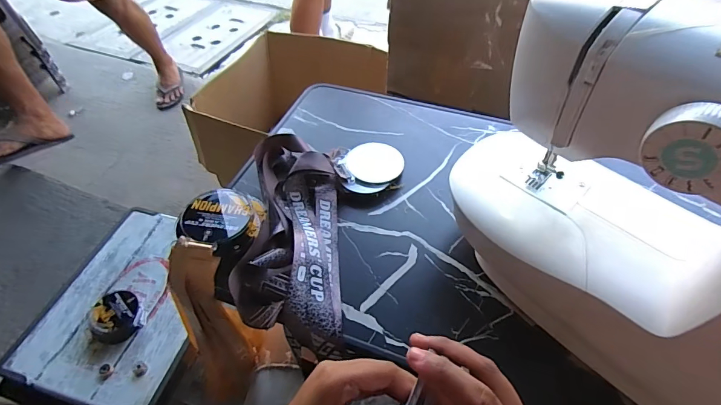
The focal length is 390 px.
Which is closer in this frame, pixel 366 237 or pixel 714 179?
pixel 714 179

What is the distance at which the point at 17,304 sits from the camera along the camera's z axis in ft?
3.307

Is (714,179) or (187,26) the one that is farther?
(187,26)

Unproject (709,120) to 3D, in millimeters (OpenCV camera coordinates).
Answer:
(178, -42, 201)

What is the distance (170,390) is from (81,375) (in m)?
0.151

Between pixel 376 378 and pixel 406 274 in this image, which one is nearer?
pixel 376 378

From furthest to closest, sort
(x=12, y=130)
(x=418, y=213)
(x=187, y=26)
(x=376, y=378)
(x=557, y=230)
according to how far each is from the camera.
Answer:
(x=187, y=26), (x=12, y=130), (x=418, y=213), (x=557, y=230), (x=376, y=378)

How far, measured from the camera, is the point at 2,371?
675 millimetres

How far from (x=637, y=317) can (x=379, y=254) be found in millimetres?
241

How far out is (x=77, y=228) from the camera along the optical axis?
110.7 cm

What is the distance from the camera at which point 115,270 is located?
79.1cm

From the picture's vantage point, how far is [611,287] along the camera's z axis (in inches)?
12.61

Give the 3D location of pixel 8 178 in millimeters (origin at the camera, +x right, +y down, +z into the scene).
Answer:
(-1075, -75, 1203)

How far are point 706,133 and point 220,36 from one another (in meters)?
2.624

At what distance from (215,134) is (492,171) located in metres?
0.947

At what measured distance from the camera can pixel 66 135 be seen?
1266 mm

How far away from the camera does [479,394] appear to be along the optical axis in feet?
0.690

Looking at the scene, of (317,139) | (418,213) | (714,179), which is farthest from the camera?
(317,139)

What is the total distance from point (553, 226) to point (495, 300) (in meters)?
0.098

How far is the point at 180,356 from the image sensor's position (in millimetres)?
676

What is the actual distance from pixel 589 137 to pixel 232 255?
1.155ft

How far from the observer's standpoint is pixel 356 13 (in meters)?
2.156

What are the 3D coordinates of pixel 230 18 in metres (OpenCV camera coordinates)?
(-0.844, -1.199, 2.566)
